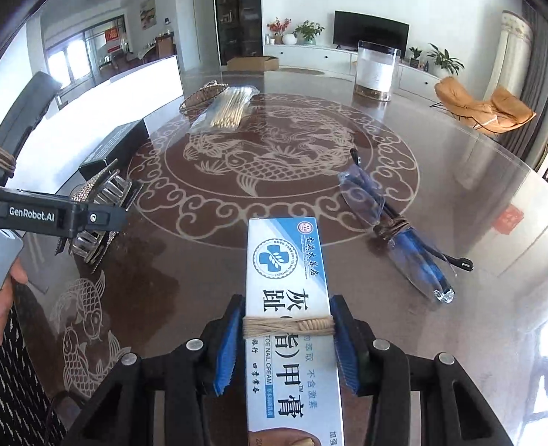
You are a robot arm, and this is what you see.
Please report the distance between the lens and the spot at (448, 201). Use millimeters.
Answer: 180 mm or so.
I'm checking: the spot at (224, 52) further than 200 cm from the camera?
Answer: yes
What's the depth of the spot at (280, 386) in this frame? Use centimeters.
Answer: About 7.8 cm from the camera.
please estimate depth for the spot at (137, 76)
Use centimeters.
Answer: Roughly 30.9 cm.
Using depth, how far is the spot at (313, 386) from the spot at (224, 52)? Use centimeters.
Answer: Best guess: 397.0 cm.
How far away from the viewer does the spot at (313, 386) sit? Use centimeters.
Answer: 7.7 cm from the camera.
